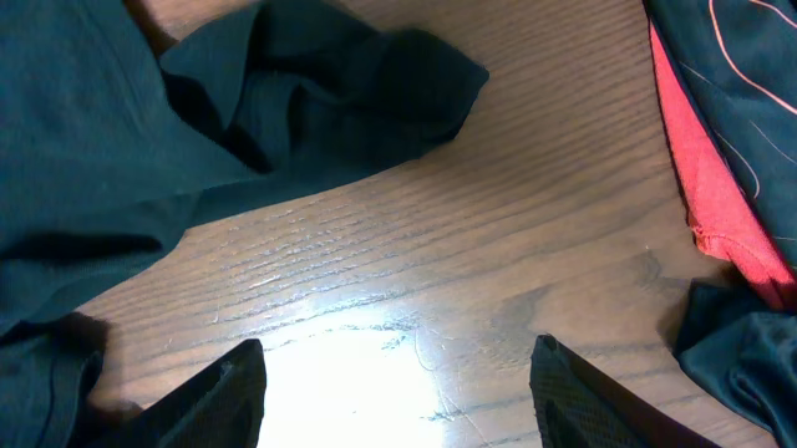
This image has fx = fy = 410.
gripper lateral delta to the dark cloth seen at 735,352	Right: 0.165 meters.
the dark cloth seen at 735,352 forward offset from the gripper tips along the approach axis	0.080 meters.
depth reading for the fabric seen at 731,238	0.192 meters.
